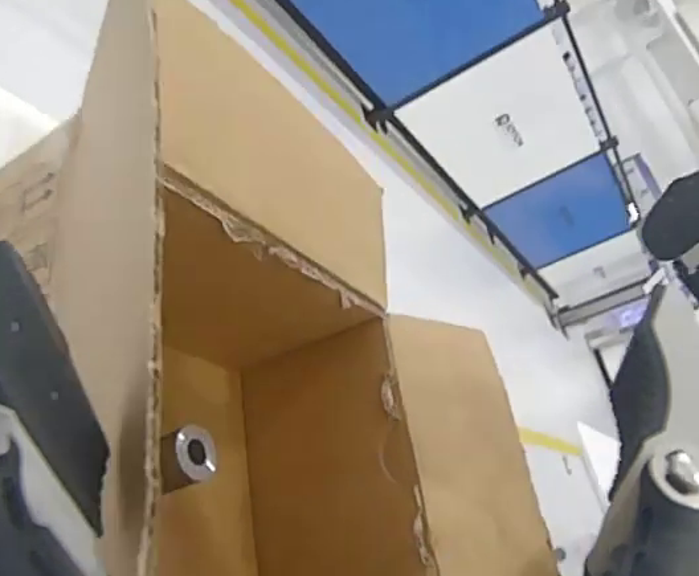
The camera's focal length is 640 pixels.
> What's the range from the camera to the spot at pixel x=520, y=223 in metres? No need to be exact. Number only.
4.7
> What's the z-distance of the spot at pixel x=460, y=98 from the camera in metres? No need to be exact. Number only.
3.4
> How far does the spot at pixel x=689, y=389 lie from the point of view of this shot in metres? No need to be exact. Number only.
0.1
> Can you tell how far the spot at pixel x=558, y=102 is from the camera in metres? No need to be exact. Number only.
3.6
> Depth estimate for the spot at pixel x=589, y=122, please. Give it in metres. No need to be exact. Number only.
3.8
> How far away from the viewer does the spot at pixel x=193, y=494 sit in metres? No need to be exact. Number only.
0.5
> Please estimate how far the spot at pixel x=193, y=494 lies from the spot at pixel x=520, y=223. Give it in metres. No need to be exact. Number only.
4.5
